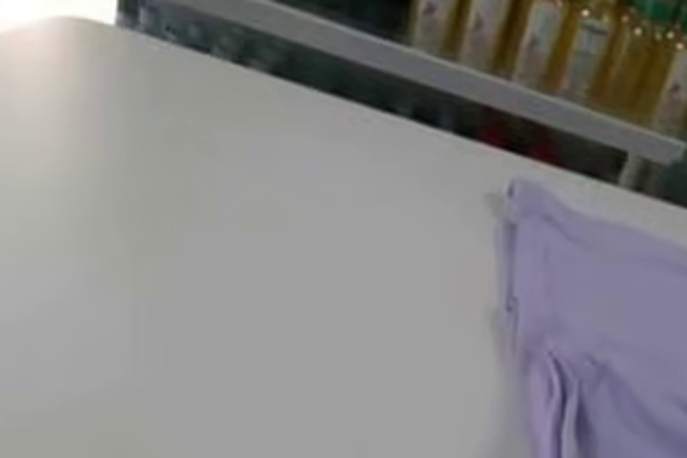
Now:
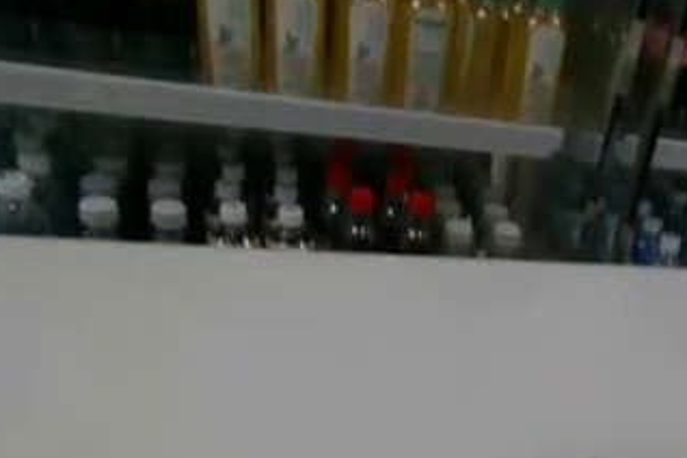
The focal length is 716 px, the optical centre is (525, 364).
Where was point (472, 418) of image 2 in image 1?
[543, 245]
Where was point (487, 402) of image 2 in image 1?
[556, 242]
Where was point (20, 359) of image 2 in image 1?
[275, 136]
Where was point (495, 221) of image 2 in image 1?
hidden
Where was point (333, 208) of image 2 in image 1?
hidden
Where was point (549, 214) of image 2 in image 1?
hidden
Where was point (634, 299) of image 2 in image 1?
out of view
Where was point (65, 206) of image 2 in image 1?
hidden
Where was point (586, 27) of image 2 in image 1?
out of view
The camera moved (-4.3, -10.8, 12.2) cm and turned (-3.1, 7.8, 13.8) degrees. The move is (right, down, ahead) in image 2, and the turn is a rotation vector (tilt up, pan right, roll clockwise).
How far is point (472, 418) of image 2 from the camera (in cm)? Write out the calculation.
In image 1: (543, 245)
Lens distortion: small
Corrected for the turn = (543, 245) rotated by (3.1, -7.8, -13.8) degrees = (411, 215)
Disparity in y = 215 − 418 = -203 px
Pixels from centre = 215 − 364 = -149 px
Depth = (focal length × move down − pixels from centre × move ahead) / disparity = (716 × (-10.8) − (-149) × 12.2) / (-203) = (-7732.8 − (-1817.8)) / (-203) = -5915 / (-203) = 29.1 cm
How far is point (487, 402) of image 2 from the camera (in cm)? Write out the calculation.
In image 1: (556, 242)
Lens distortion: small
Corrected for the turn = (556, 242) rotated by (3.1, -7.8, -13.8) degrees = (424, 209)
Disparity in y = 209 − 402 = -193 px
Pixels from centre = 209 − 364 = -155 px
Depth = (focal length × move down − pixels from centre × move ahead) / disparity = (716 × (-10.8) − (-155) × 12.2) / (-193) = (-7732.8 − (-1891)) / (-193) = -5841.8 / (-193) = 30.3 cm
